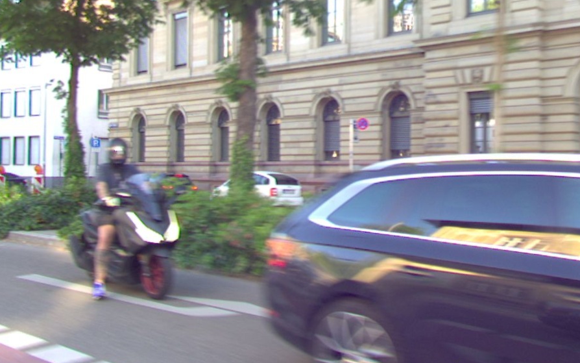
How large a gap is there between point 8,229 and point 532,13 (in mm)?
14967

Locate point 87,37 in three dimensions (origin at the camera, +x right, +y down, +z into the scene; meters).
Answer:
(-4.68, -3.33, 15.98)

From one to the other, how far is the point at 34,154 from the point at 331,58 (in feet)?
103

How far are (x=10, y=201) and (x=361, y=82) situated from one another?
1384 centimetres

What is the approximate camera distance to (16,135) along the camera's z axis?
166 feet

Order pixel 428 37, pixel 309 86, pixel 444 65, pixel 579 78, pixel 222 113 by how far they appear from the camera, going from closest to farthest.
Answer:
pixel 579 78 → pixel 444 65 → pixel 428 37 → pixel 309 86 → pixel 222 113

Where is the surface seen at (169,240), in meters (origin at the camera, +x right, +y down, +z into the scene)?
(-1.26, 0.61, 7.29)

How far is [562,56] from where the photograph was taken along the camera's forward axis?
18113 millimetres

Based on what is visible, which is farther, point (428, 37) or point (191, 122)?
point (191, 122)

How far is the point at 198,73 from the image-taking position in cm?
3216

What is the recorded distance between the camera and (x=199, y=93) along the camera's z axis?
32.1 meters

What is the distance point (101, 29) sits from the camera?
16394 millimetres

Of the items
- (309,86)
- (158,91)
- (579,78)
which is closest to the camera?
(579,78)

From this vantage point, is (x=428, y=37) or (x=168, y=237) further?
(x=428, y=37)

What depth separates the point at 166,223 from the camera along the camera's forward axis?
24.0 feet

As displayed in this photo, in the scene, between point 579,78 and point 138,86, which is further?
point 138,86

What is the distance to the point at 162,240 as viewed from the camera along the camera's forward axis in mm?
7299

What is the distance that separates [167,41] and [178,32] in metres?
0.86

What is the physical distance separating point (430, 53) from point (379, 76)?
299cm

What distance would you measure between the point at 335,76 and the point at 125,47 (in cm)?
1139

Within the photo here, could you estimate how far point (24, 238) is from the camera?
13.0 m

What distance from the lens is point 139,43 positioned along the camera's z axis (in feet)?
57.8

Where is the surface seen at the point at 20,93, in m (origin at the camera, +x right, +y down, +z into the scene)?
(-19.40, -6.38, 50.62)
